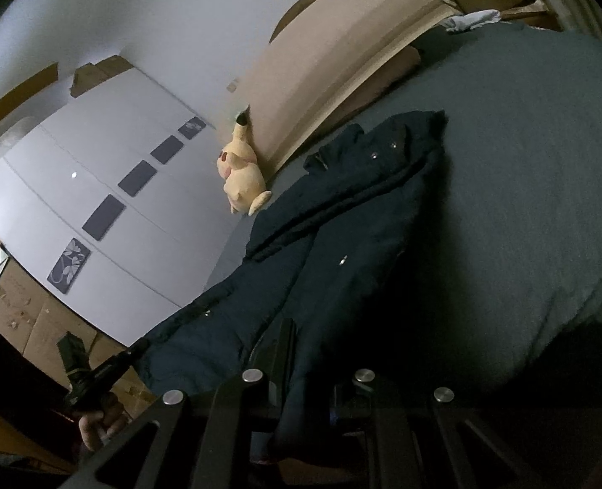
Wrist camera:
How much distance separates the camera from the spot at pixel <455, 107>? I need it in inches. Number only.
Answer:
14.9
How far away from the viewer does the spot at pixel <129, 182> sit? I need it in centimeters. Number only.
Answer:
159.8
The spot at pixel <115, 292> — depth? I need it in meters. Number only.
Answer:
1.307
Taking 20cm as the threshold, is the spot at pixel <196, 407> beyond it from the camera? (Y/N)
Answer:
N.
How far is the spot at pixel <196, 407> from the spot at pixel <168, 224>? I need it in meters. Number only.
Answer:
1.923
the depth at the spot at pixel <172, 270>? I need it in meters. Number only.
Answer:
1.641
